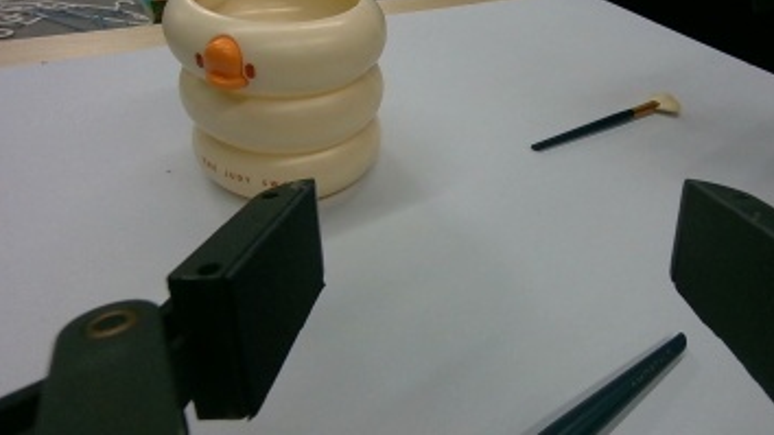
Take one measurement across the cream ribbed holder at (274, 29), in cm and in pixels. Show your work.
Actual size ≈ 9.7 cm
Edges: (180, 80), (383, 80)
Size in pixels = 383 - 180 = 203 px
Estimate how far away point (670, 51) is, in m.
0.526
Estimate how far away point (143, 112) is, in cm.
29.7
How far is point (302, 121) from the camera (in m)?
0.220
